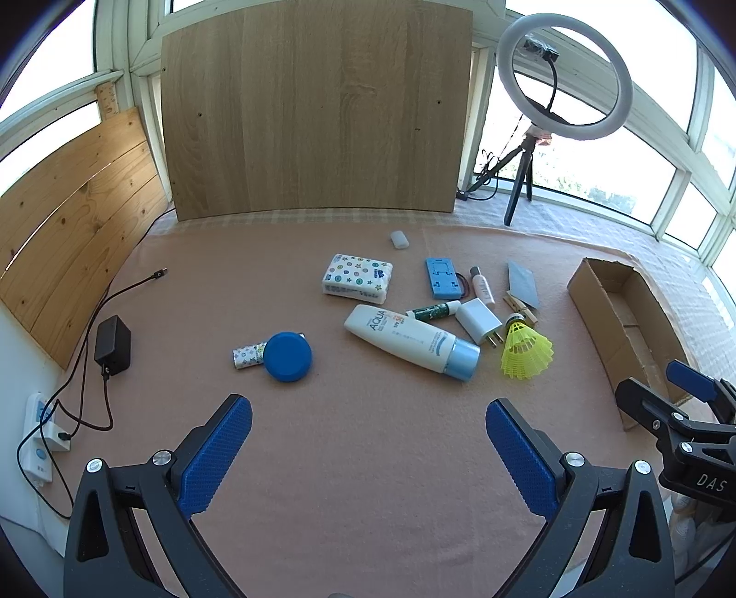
- am i right that the point at (322,151) is further from camera than the point at (460,415)
a: Yes
b: No
- a
- What's the camera's distance to the point at (577,368)?
a: 6.1 inches
b: 11.3 inches
c: 3.2 inches
- b
- Is the separation between the point at (343,447) and the camera under 4 inches?
a: Yes
b: No
- b
- Do you think the point at (450,79) or the point at (310,496) is closer to the camera?
a: the point at (450,79)
b: the point at (310,496)
- b
- What distance is the point at (330,322) from the camera at?
a: 12.6 inches
b: 8.0 inches
- a
